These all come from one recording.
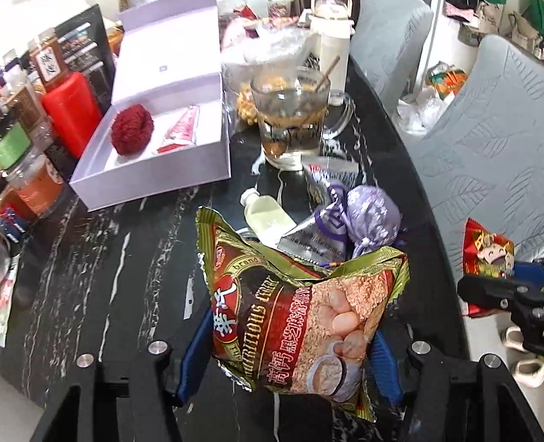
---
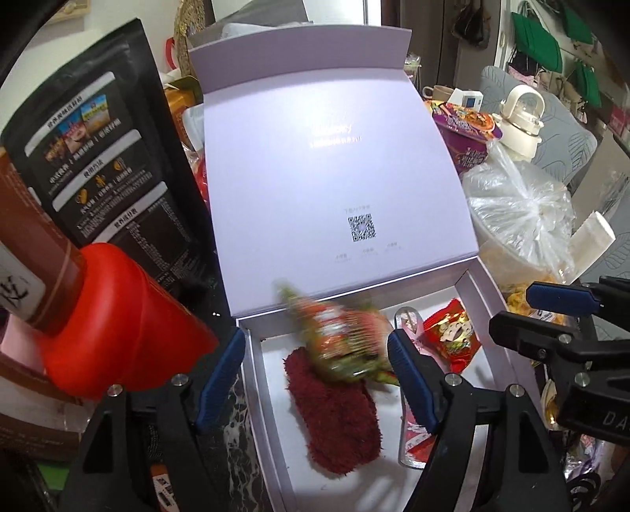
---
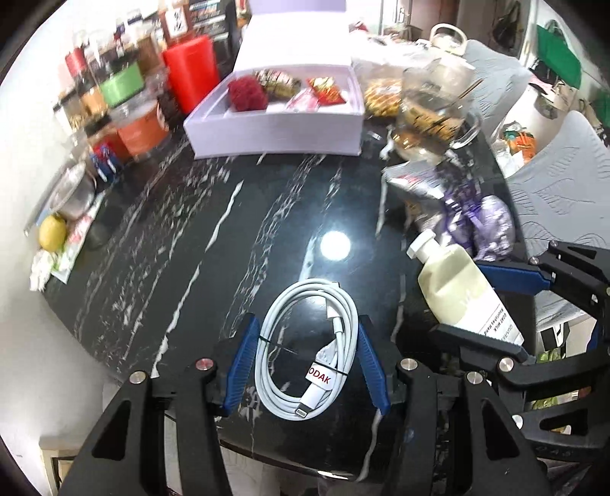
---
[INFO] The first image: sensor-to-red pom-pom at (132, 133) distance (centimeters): 34.5
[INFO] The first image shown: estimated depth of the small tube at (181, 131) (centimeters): 37.7
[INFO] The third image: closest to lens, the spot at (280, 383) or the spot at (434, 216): spot at (280, 383)
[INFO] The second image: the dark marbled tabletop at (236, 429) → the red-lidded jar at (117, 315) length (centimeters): 15.3
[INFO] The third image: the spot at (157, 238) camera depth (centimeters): 21.8
